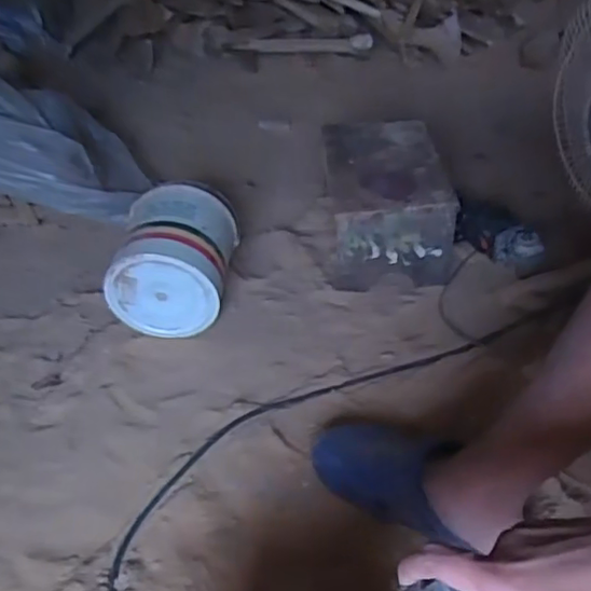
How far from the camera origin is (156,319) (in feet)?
3.31

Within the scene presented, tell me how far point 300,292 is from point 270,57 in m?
0.83

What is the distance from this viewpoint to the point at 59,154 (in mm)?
1156

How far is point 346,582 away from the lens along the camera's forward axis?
27.15 inches

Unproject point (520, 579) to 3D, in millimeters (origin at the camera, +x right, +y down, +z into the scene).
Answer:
(119, 150, 335)

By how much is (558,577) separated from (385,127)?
0.96 m

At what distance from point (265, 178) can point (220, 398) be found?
1.916 feet

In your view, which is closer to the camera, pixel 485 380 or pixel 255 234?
pixel 485 380

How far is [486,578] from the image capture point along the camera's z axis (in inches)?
13.43

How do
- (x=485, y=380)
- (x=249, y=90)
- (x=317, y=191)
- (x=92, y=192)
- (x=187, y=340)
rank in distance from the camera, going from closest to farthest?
(x=485, y=380) → (x=187, y=340) → (x=92, y=192) → (x=317, y=191) → (x=249, y=90)

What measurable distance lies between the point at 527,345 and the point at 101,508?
64.2 cm

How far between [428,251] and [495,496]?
0.49 metres

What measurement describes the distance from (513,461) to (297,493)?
0.934 ft

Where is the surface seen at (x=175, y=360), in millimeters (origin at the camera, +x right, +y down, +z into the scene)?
(-187, 101, 981)

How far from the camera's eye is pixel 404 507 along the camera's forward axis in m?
0.71

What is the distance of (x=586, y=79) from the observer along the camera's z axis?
747mm

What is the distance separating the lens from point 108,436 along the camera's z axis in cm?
86.9

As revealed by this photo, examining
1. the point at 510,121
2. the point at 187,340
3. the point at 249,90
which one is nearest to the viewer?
the point at 187,340

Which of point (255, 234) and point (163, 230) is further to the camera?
point (255, 234)

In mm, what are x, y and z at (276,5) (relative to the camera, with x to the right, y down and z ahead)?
(-49, -746, 1629)

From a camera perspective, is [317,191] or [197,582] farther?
[317,191]

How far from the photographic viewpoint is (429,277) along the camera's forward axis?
3.572ft

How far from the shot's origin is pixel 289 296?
1.10 meters
